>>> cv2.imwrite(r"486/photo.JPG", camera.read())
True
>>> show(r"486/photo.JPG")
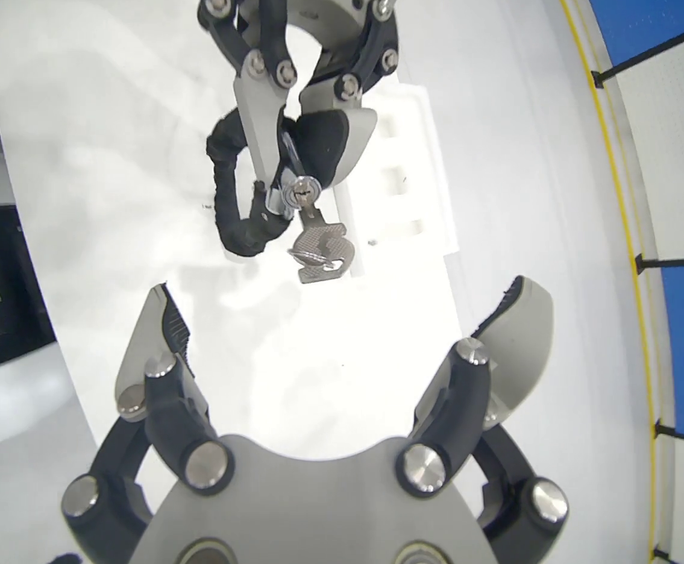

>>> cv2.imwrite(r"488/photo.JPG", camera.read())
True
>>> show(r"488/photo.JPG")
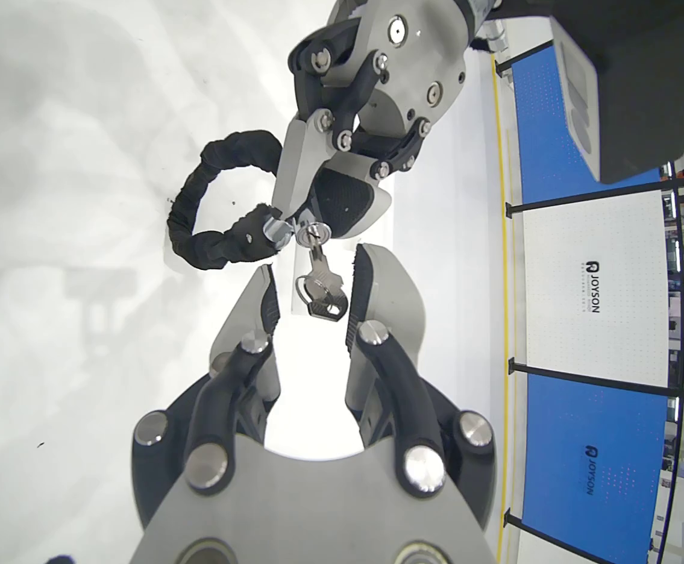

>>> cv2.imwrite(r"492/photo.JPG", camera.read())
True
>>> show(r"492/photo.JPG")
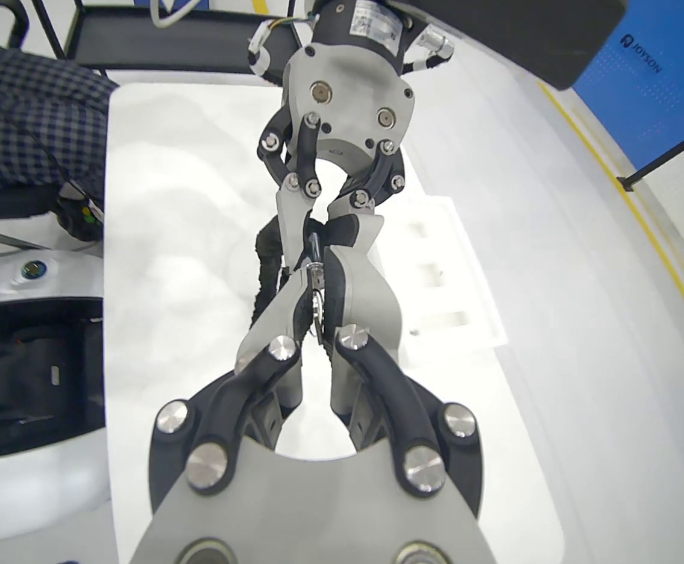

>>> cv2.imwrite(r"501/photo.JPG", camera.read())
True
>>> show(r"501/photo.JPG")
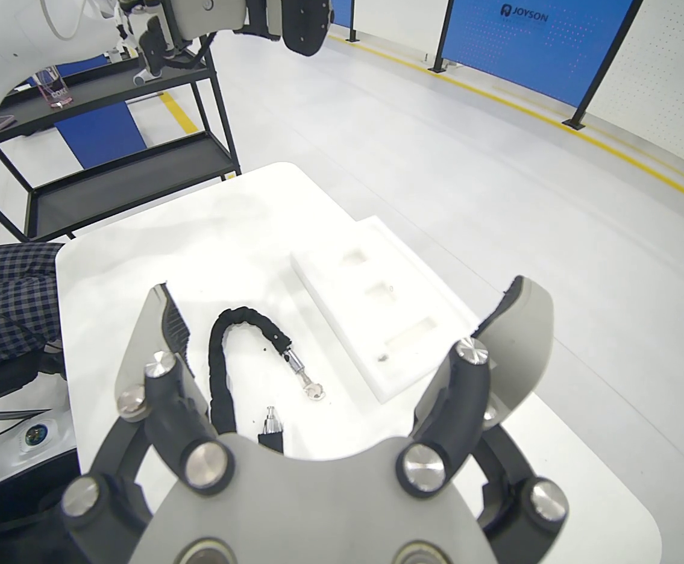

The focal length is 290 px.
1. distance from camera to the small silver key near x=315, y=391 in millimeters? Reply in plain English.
It's roughly 433 mm from the lens.
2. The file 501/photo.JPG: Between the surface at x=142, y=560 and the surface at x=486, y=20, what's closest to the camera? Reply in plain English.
The surface at x=142, y=560 is in front.
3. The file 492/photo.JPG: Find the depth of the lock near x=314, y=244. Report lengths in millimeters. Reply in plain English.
Close to 164 mm.
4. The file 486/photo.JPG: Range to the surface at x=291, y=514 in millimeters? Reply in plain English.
It's roughly 51 mm from the lens.
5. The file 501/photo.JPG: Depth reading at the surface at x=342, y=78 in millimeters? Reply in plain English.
Its depth is about 2613 mm.
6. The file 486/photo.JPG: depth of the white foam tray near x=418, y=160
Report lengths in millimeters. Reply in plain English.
Roughly 486 mm.
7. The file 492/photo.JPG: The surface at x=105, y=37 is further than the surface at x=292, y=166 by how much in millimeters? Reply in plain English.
It's 616 mm farther away.
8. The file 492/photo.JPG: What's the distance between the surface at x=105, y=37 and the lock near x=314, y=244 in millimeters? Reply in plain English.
Somewhere around 1222 mm.
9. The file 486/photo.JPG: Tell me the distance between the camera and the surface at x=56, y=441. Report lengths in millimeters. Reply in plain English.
It's 753 mm away.
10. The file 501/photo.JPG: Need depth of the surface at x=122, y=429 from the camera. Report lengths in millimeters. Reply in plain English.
Looks like 73 mm.
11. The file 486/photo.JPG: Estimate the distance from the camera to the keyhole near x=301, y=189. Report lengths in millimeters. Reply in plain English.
It's roughly 126 mm from the lens.
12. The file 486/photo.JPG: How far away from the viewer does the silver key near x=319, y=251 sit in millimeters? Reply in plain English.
110 mm, roughly.
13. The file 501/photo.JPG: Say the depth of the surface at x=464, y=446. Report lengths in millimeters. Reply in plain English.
Roughly 65 mm from the viewpoint.
